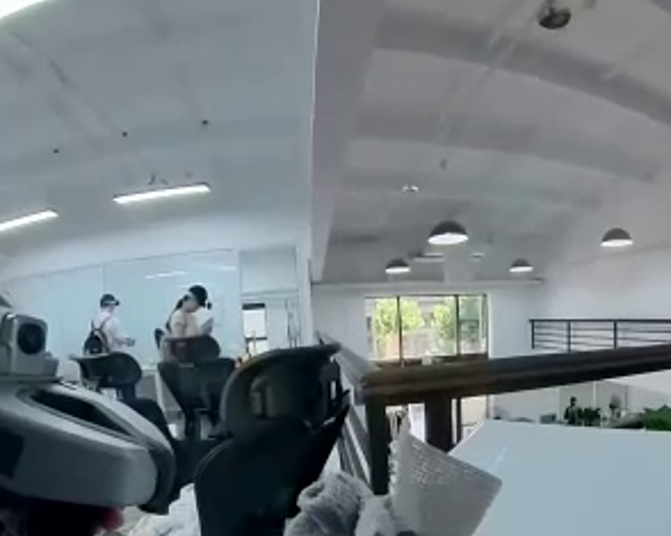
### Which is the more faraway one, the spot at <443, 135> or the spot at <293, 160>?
the spot at <293, 160>

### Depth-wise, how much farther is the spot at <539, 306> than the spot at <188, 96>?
roughly 3.31 m

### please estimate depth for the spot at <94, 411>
roughly 0.16 m

